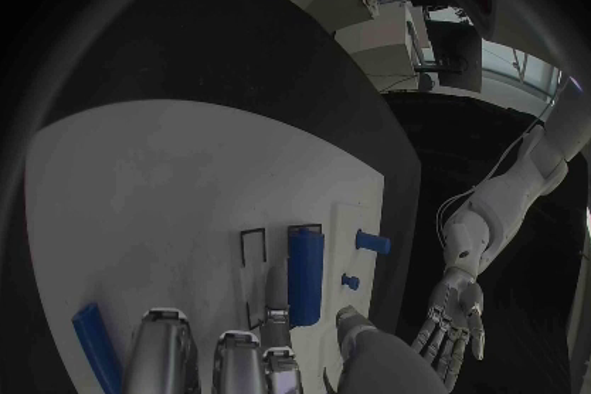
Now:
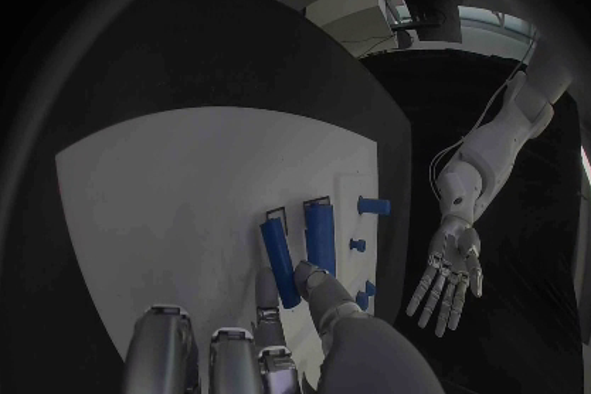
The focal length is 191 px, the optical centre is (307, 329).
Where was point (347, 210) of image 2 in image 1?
[343, 242]
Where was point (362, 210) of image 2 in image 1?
[359, 245]
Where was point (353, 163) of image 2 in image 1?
[356, 193]
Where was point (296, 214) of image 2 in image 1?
[279, 239]
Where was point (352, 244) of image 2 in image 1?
[344, 280]
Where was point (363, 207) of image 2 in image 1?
[361, 242]
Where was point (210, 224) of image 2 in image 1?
[172, 236]
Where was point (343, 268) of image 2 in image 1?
[331, 304]
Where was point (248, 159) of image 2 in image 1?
[230, 166]
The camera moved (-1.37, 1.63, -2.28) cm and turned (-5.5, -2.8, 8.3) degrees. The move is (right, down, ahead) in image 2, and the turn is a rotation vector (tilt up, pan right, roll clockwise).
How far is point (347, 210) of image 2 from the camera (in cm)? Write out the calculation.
In image 1: (343, 242)
Lens distortion: too large to triangulate
Depth by eye ≈ 23.1 cm
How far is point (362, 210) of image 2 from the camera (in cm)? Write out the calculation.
In image 1: (359, 245)
Lens distortion: too large to triangulate
Depth by eye ≈ 24.5 cm
